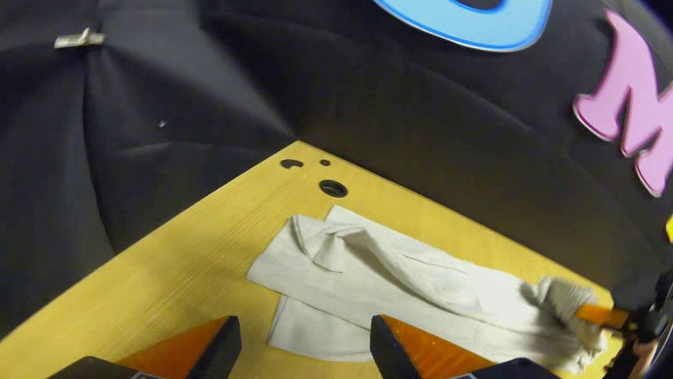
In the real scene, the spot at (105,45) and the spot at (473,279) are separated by 0.819 m, point to point.
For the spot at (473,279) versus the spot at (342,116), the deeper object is the spot at (342,116).
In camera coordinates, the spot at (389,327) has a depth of 0.126 m.
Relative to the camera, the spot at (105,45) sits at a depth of 0.314 m.
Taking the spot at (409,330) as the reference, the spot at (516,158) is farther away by 0.303 m.
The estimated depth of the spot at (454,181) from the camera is 0.524 m.
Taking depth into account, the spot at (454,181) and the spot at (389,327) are 0.461 m apart.
